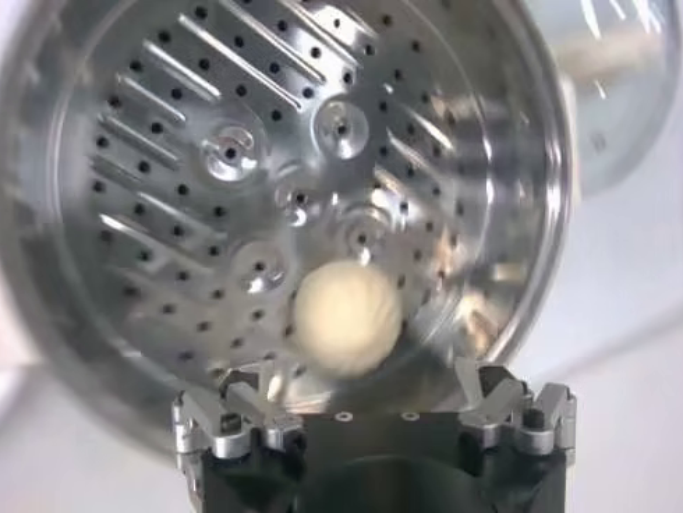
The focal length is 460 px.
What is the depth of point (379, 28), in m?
0.290
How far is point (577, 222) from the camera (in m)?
0.549
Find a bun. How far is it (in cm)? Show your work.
Location: (344, 319)
Endpoints: (342, 374), (353, 261)
Size in the image = √((353 - 342)² + (374 - 261)²) = 114 px
Actual size ≈ 7.3 cm
Distance from the camera = focal length × actual size / size in the image = 460 × 7.3 / 114 = 29.5 cm
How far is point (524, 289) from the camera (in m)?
0.290
